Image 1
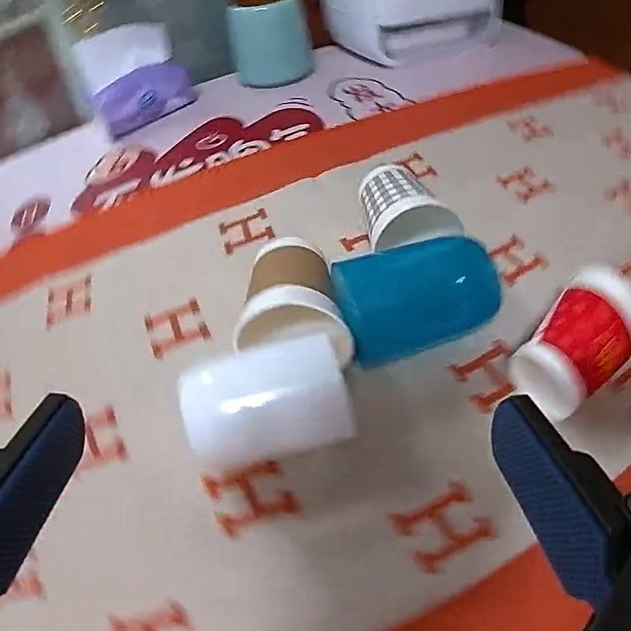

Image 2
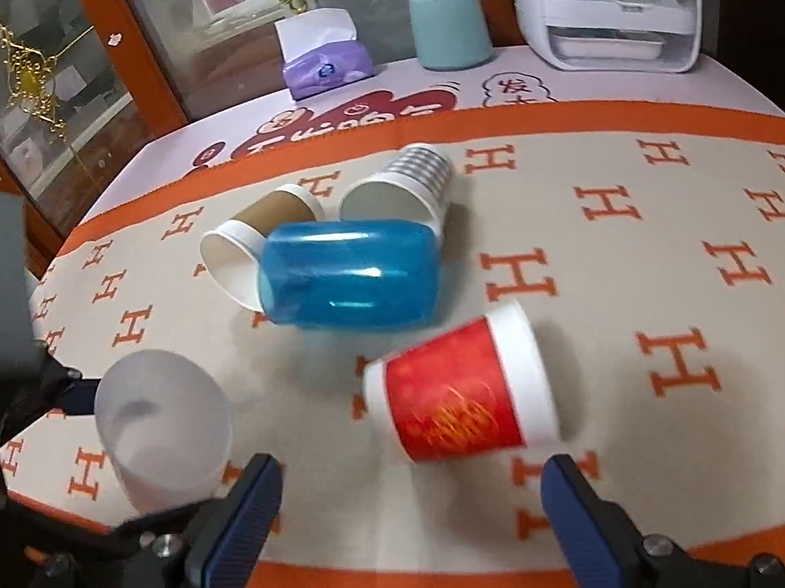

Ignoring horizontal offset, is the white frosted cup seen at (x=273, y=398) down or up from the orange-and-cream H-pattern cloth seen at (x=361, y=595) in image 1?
up
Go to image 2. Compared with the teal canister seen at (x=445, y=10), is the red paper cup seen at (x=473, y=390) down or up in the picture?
down
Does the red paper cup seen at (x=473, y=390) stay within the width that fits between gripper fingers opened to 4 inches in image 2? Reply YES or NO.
YES
